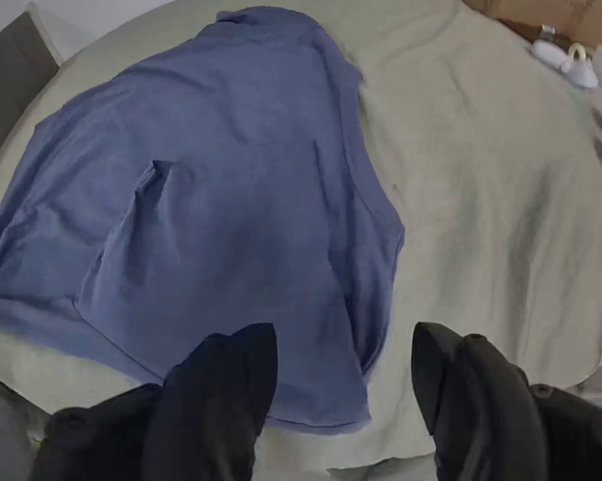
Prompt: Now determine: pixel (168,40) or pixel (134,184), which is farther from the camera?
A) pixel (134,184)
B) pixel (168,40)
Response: B) pixel (168,40)

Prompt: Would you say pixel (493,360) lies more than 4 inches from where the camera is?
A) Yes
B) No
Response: B) No

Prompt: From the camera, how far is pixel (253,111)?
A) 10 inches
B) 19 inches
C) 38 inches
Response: A) 10 inches

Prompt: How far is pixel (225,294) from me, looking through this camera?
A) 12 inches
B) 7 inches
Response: B) 7 inches

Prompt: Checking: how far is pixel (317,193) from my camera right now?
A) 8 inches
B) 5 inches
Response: A) 8 inches

